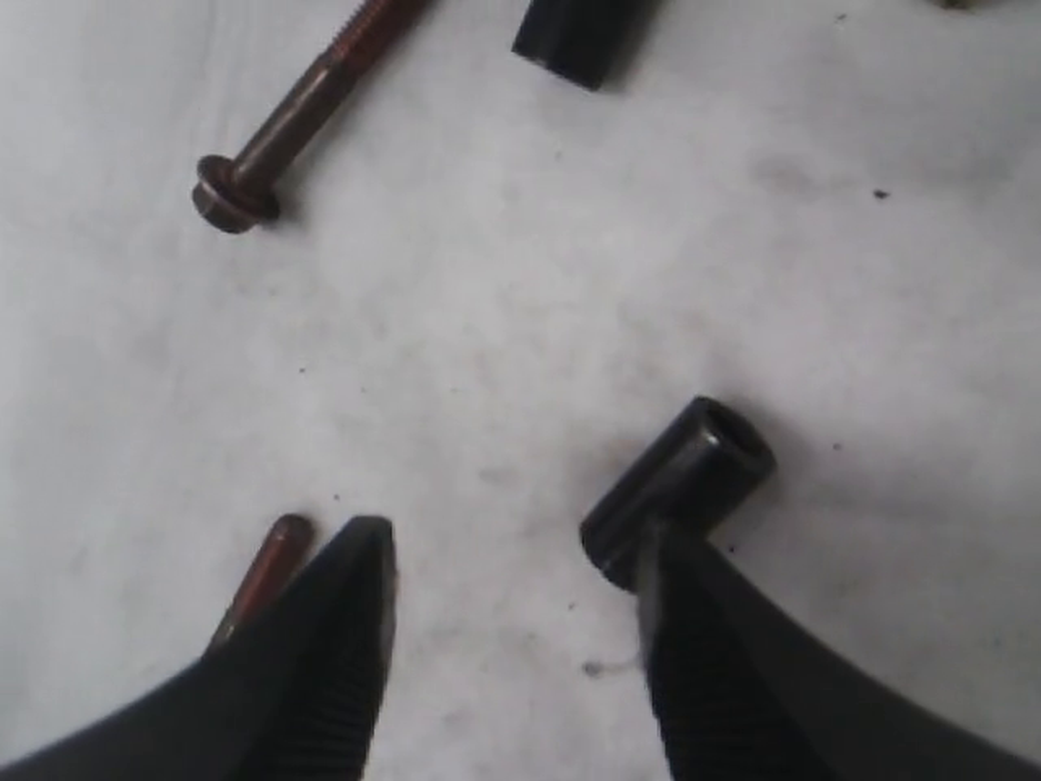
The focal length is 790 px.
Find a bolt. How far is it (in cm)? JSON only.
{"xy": [264, 570], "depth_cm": 19.6}
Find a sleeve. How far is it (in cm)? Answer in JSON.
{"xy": [683, 479], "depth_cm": 13.7}
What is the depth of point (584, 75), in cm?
14.4
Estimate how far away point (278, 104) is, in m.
0.182
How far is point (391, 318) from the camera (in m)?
0.182
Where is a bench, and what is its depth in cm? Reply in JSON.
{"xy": [537, 311], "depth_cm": 16.4}
